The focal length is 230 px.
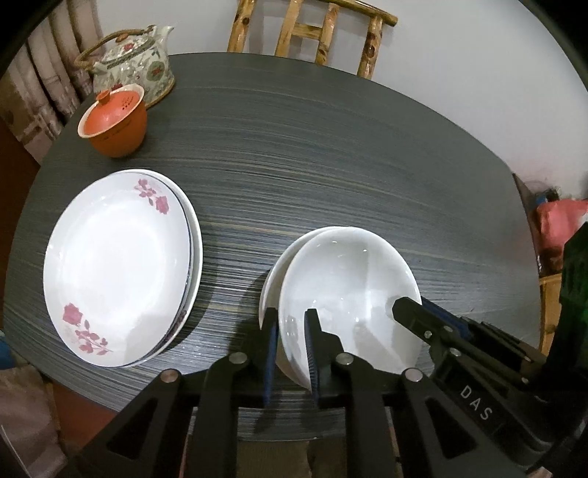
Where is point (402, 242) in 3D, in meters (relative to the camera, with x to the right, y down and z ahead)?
(0.139, -0.012, 0.254)

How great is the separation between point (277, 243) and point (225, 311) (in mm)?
82

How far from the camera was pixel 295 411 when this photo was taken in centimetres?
18.0

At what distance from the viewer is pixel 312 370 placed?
0.081 meters

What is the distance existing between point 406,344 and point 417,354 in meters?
0.012

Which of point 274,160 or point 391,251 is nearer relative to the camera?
point 391,251

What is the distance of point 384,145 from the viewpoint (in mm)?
299

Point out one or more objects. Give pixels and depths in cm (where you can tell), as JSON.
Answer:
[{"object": "plain white bowl", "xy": [349, 287], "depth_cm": 15.9}, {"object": "wooden chair", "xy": [312, 33]}, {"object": "orange lidded cup", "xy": [113, 121]}, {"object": "flowered teapot", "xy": [135, 66]}, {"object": "dark striped round table", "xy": [330, 154], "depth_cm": 26.8}]

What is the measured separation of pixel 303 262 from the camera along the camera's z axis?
0.137 meters

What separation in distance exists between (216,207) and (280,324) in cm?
15.3

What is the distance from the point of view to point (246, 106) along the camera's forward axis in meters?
0.269

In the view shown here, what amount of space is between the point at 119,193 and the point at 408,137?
43.2cm

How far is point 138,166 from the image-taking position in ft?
0.702

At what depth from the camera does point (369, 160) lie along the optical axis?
0.920ft

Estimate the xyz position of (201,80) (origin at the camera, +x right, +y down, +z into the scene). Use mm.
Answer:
(-148, -288, 274)

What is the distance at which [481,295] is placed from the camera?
0.875 feet

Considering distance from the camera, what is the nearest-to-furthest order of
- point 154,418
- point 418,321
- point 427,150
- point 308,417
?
point 154,418, point 418,321, point 308,417, point 427,150

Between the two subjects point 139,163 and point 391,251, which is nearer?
point 391,251
